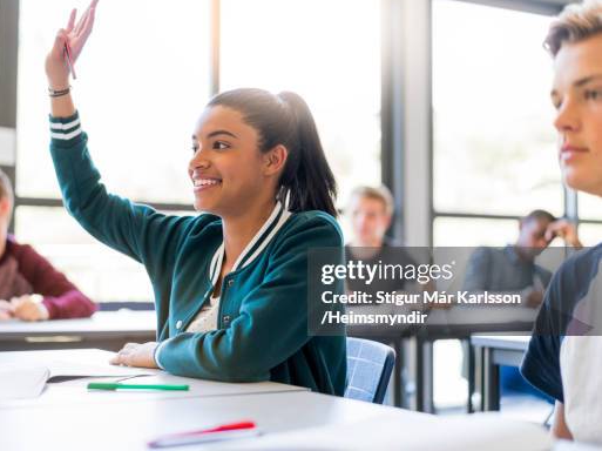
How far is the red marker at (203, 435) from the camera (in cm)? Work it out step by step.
Opposite edges: (147, 443), (258, 426)
Actual size across the line of sight ≈ 12.3 cm
Apparent size = √((258 - 147)² + (443 - 426)²) = 112 px
Focal length ≈ 790 px
Depth = focal length × actual size / apparent size = 790 × 12.3 / 112 = 86.8 cm
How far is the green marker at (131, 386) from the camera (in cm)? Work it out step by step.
Opposite edges: (86, 386), (188, 386)
Actual size across the line of sight ≈ 16.8 cm
Apparent size = 188 - 86 = 102 px
Depth = focal length × actual size / apparent size = 790 × 16.8 / 102 = 130.1 cm
